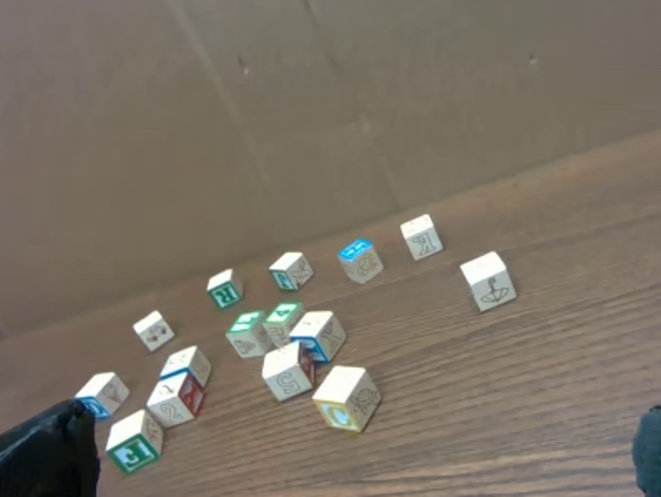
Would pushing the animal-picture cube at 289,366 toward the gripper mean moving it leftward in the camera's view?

no

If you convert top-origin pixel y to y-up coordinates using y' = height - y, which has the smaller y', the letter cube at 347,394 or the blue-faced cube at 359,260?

the letter cube

